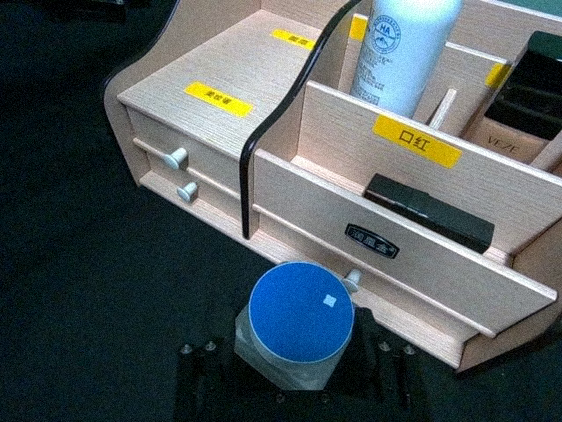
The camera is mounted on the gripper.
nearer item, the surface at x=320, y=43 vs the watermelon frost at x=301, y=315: The watermelon frost at x=301, y=315
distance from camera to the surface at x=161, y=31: 23.8 cm
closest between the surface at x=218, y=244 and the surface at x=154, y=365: The surface at x=154, y=365
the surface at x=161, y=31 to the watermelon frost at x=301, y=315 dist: 21.0 cm
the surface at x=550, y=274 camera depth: 16.4 cm
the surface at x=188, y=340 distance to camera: 21.4 cm
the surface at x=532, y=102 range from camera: 17.9 cm
